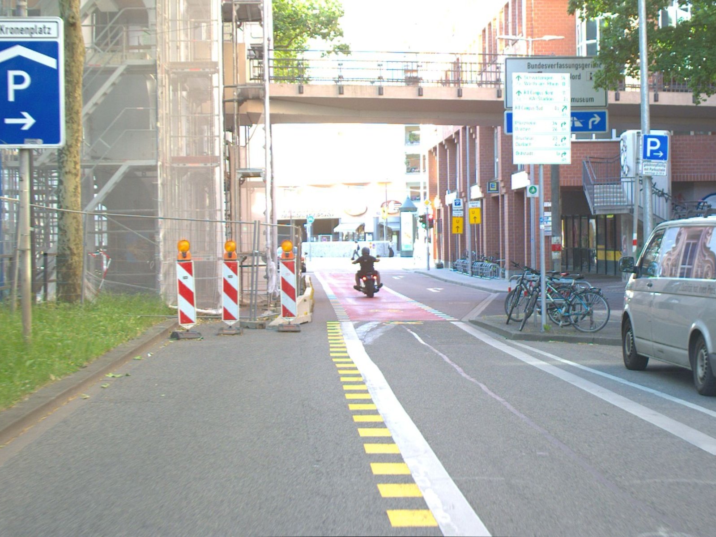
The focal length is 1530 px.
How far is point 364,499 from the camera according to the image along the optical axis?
933 cm

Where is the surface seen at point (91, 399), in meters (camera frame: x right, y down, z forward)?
(-2.61, 1.28, 15.06)

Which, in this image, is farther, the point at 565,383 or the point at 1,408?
the point at 565,383

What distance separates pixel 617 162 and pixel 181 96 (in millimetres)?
28248

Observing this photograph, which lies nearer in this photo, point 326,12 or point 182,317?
point 182,317

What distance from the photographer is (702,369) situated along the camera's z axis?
1627cm

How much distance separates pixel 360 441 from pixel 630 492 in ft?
9.61

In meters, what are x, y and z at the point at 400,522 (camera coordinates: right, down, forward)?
(0.24, 1.40, 8.50)

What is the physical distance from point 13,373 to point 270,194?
2684 centimetres

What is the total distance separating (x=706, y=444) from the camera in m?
12.0

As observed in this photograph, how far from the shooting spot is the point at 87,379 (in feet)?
53.3

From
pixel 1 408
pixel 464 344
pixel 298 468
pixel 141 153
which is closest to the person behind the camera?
pixel 298 468

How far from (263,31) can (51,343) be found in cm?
2834

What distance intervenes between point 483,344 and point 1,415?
12785 mm

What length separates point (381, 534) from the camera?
8179 mm

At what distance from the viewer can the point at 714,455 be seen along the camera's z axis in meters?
11.3

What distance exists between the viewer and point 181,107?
31.2 m

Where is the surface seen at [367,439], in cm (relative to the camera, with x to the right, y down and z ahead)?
(7, 136, 1229)

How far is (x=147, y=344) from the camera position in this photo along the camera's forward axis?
21.9 m

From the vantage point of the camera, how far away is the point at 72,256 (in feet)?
97.7

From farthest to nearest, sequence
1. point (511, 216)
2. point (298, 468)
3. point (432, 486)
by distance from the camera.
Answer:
point (511, 216) > point (298, 468) > point (432, 486)

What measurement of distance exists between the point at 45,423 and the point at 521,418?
4160 mm

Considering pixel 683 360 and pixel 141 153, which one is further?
pixel 141 153
